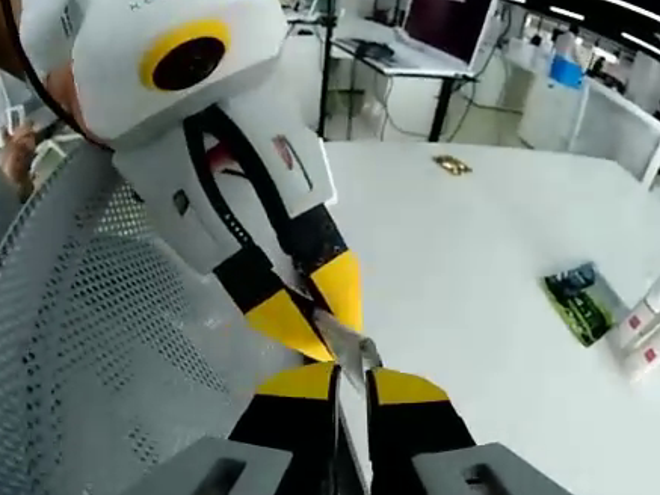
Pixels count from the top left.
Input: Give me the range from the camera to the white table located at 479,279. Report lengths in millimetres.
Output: The white table located at 479,279 sits about 347 mm away.
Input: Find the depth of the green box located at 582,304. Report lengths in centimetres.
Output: Depth: 31.7 cm.
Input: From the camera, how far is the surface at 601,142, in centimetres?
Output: Depth: 86.5 cm.
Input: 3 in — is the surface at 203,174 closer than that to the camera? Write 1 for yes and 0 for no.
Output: 0
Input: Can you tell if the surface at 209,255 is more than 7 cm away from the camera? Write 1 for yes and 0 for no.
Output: 1
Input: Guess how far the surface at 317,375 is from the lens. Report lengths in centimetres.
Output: Roughly 10.2 cm from the viewpoint.
